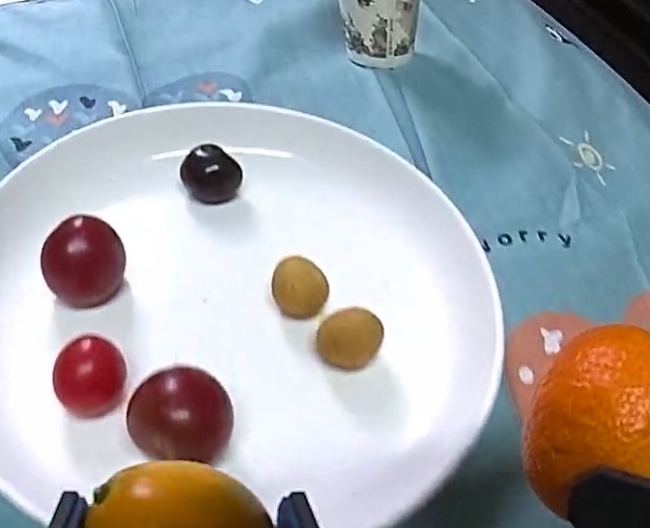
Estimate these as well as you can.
I need the actual distance from pixel <489, 364> to pixel <303, 331>, not the on-screen one.
a. 8.6 cm b. 15.8 cm c. 53.2 cm d. 29.0 cm
a
When you look at this picture and think about how far things are from the camera, which would you say is nearer, pixel <286, 80> or pixel <624, 443>?
a. pixel <624, 443> b. pixel <286, 80>
a
Answer this for the image: pixel <489, 364> closer to the camera than pixel <517, 160>?
a. No b. Yes
b
Is pixel <303, 331> or is pixel <442, 157> the farther one from the camera?
a. pixel <442, 157> b. pixel <303, 331>
a
is pixel <329, 486> closer than 56 cm to the camera
a. Yes b. No
a
If you stretched a string from pixel <286, 80> straight to pixel <624, 443>, how long would it be?
a. 35.6 cm b. 170.7 cm c. 374.0 cm d. 77.9 cm
a
